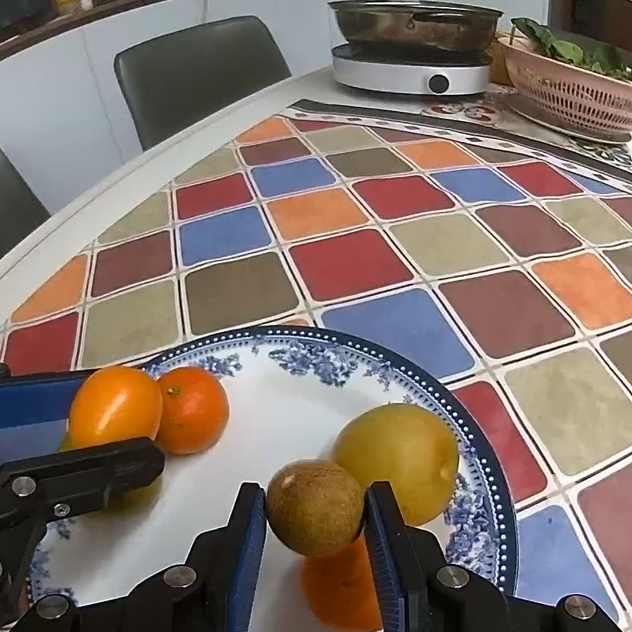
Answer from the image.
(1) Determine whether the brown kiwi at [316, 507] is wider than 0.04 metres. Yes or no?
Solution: No.
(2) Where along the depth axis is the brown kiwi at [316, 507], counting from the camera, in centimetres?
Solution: About 10.3 centimetres.
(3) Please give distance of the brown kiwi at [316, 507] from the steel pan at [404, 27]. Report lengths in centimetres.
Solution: About 58.6 centimetres.
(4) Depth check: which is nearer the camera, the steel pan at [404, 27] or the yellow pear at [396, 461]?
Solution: The yellow pear.
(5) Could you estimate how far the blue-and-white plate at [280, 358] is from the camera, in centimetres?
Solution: About 22.0 centimetres.
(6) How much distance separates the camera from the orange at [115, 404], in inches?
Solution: About 5.0 inches.
